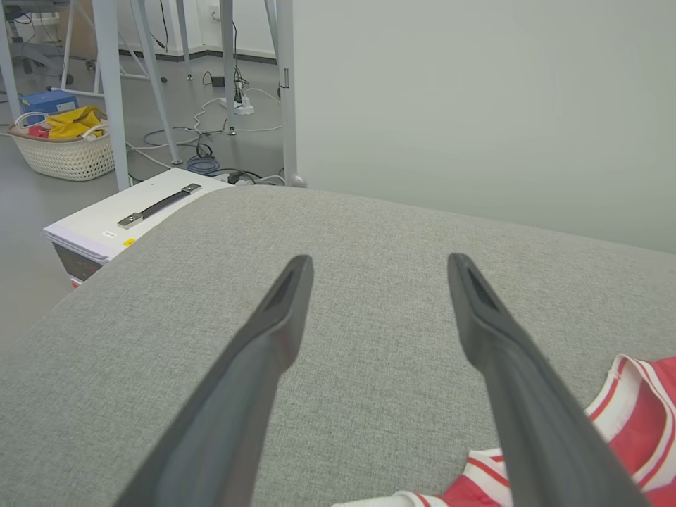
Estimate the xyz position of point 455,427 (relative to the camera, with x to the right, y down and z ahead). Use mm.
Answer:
(75, 112, 217)

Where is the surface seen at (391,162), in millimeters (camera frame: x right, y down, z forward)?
(106, -180, 664)

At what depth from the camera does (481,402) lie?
0.748 ft

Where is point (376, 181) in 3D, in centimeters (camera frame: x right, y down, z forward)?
(8.0, -15.0, 70.0)

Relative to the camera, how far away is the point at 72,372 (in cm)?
25.2

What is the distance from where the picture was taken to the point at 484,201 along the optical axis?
649 millimetres

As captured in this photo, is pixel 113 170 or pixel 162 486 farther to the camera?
pixel 113 170

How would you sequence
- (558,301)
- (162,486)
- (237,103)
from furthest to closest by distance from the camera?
(237,103) → (558,301) → (162,486)

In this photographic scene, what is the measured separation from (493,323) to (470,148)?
1.964ft

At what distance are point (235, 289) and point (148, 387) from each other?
0.322 feet

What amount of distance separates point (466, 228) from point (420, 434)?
0.262 meters

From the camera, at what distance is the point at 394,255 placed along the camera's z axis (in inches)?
13.75

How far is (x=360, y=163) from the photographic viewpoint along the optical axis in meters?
0.688

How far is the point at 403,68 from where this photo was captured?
1.832 ft

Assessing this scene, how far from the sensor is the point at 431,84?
558mm

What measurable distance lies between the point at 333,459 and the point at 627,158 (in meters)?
0.645

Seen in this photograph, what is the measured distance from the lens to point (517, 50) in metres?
0.488

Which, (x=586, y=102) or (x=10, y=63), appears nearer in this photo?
(x=586, y=102)

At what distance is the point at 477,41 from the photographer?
19.69 inches

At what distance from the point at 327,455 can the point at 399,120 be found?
21.93 inches

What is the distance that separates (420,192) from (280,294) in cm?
63.4

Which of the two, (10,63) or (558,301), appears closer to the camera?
(558,301)

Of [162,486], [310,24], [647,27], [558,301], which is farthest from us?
[310,24]
